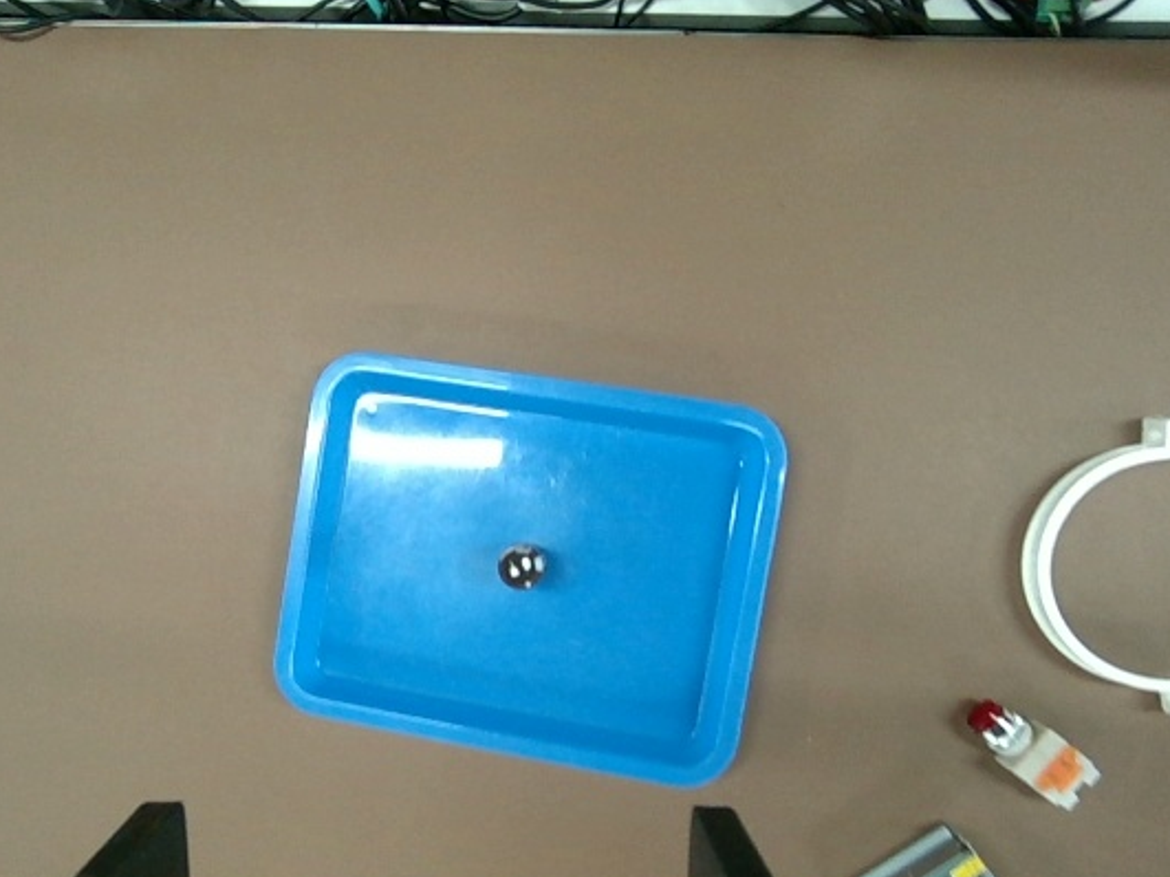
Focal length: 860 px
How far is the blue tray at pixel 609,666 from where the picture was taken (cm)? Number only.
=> 62.2
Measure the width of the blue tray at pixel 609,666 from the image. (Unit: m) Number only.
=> 0.333
